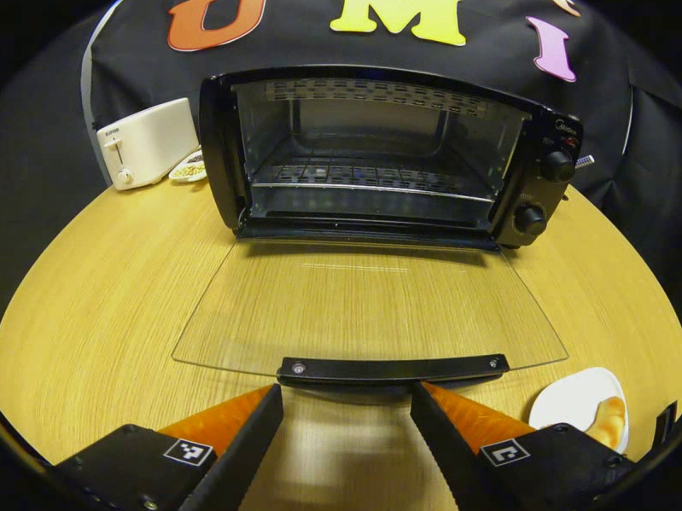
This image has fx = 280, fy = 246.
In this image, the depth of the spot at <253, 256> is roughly 10.7 inches.
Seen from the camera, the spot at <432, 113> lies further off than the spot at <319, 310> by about 6.1 inches.
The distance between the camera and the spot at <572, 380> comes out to 5.7 inches.
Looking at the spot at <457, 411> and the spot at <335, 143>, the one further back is the spot at <335, 143>.
